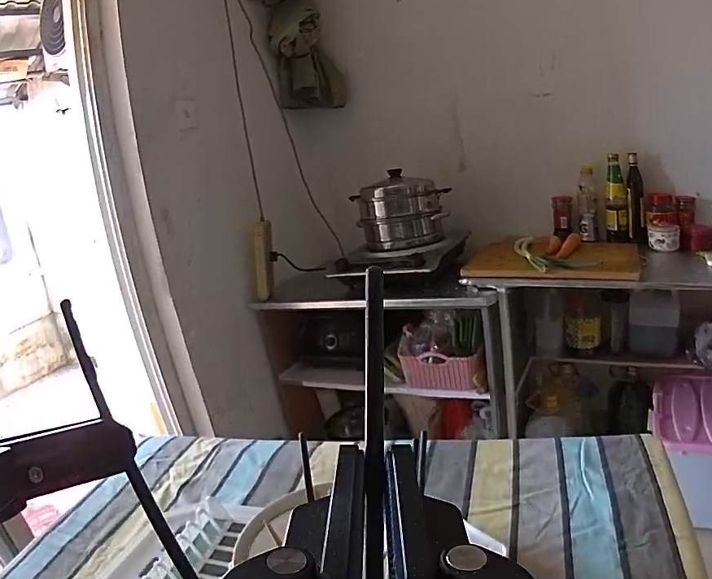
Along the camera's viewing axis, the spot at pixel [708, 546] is 0.96 meters out.
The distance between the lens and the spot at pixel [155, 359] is 1.30 meters.
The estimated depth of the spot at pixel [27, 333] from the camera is 3.16 meters.
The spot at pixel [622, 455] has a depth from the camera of 0.48 meters.
